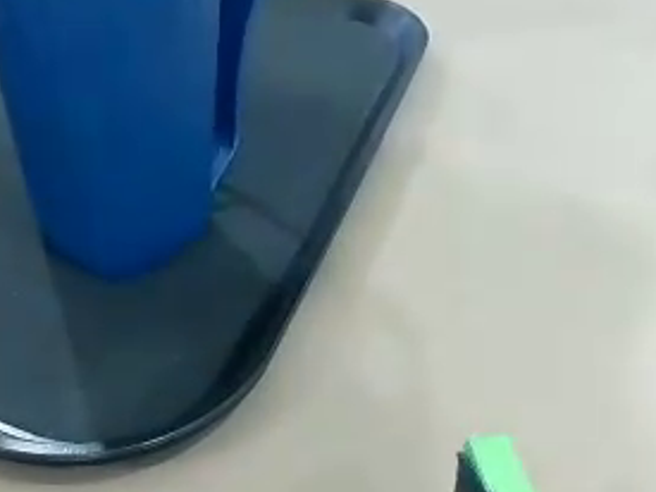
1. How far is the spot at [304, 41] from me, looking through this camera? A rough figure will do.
44 cm.
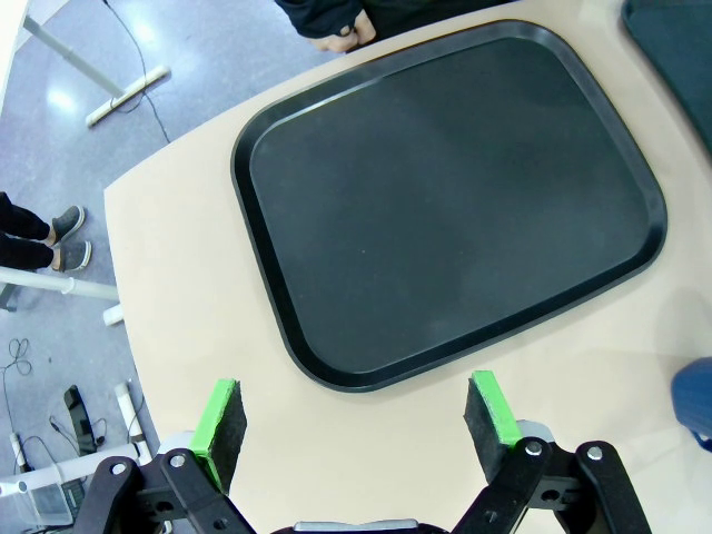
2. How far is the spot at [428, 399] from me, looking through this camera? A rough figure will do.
30 cm.
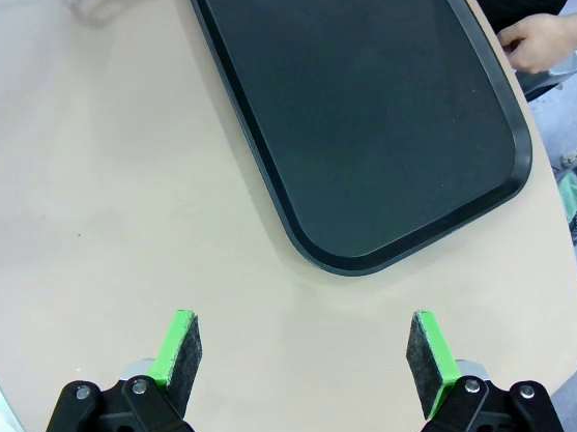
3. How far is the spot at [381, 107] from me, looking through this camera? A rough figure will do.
31 cm.
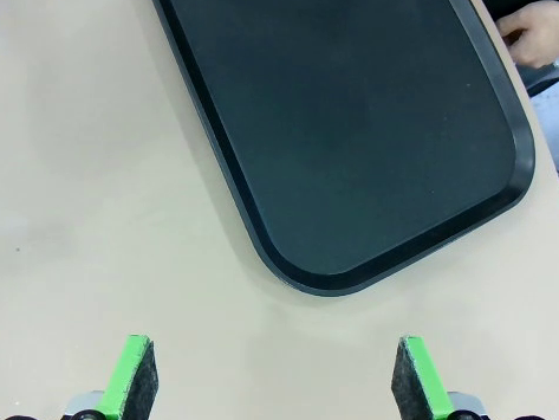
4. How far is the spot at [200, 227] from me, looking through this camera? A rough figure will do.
28 cm.
